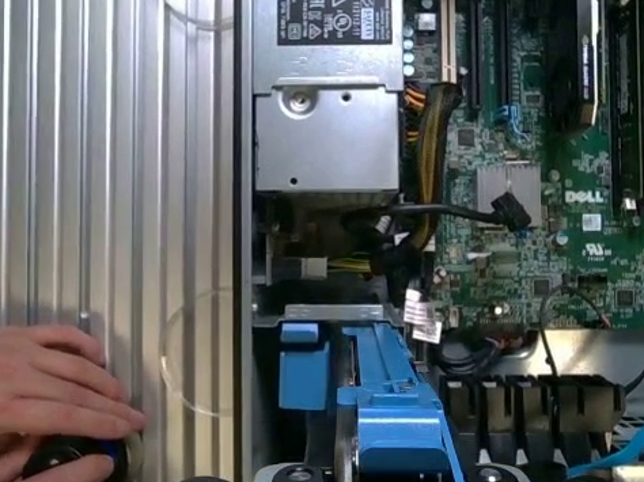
[request] What's the distance to the ribbed panel at column 112, row 170 from the camera position in millimeters? Answer in JSON.
[reply] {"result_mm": 419}
[request] Can you tell how far the surface at column 151, row 231 is from the camera in millimeters? Answer in JSON.
[reply] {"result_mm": 415}
[request] Say the depth of the surface at column 515, row 454. Use millimeters. Answer in JSON.
[reply] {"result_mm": 294}
[request] What distance is the surface at column 491, row 75 from the camera at in millimeters? Answer in JSON.
[reply] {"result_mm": 375}
[request] Would you say the surface at column 450, row 321 lies more than 170 mm from where the camera is? Answer in JSON.
[reply] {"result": true}
[request] In terms of distance from the camera, does the surface at column 329, row 140 exceed the surface at column 50, row 391? Answer in JSON.
[reply] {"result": false}
[request] the surface at column 80, row 421 further than 200 mm from cam
Answer in JSON.
[reply] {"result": true}
